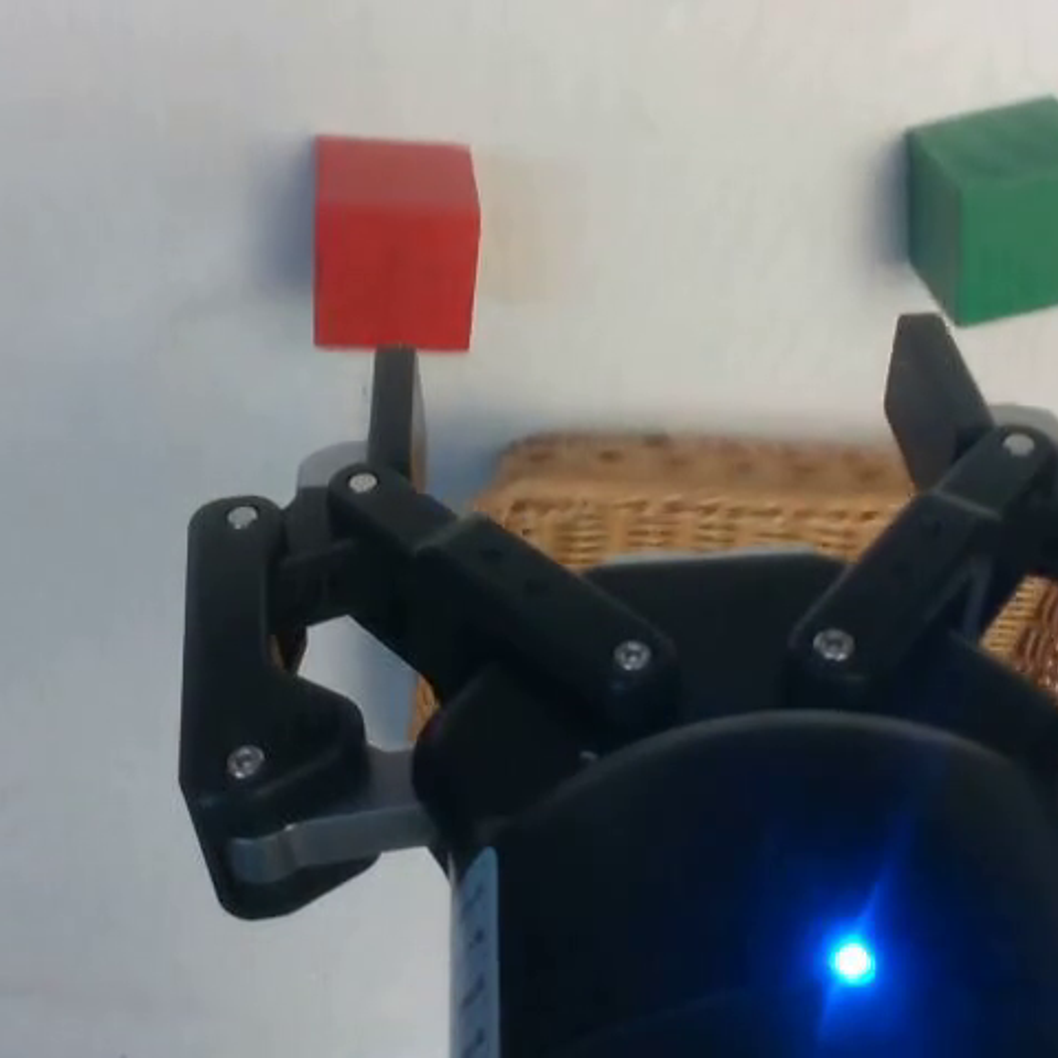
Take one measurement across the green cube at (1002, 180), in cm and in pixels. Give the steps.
Actual size ≈ 6.9 cm
Edges: (985, 108), (1033, 312)
Size in pixels = √((1033 - 985)² + (312 - 108)²) = 210 px
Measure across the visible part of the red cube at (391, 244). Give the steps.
Actual size ≈ 4.9 cm
Edges: (314, 244), (479, 244)
Size in pixels = 479 - 314 = 165 px
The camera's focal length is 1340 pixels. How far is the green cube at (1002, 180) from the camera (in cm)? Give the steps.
Distance from the camera = focal length × actual size / size in pixels = 1340 × 6.9 / 210 = 44.0 cm
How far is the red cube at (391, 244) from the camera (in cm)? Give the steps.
Distance from the camera = focal length × actual size / size in pixels = 1340 × 4.9 / 165 = 39.8 cm
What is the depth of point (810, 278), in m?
0.48
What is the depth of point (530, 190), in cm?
44.8
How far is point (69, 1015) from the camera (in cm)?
71.8
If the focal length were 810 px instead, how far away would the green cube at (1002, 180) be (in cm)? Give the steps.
Distance from the camera = focal length × actual size / size in pixels = 810 × 6.9 / 210 = 26.6 cm
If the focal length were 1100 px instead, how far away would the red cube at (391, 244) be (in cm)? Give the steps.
Distance from the camera = focal length × actual size / size in pixels = 1100 × 4.9 / 165 = 32.7 cm
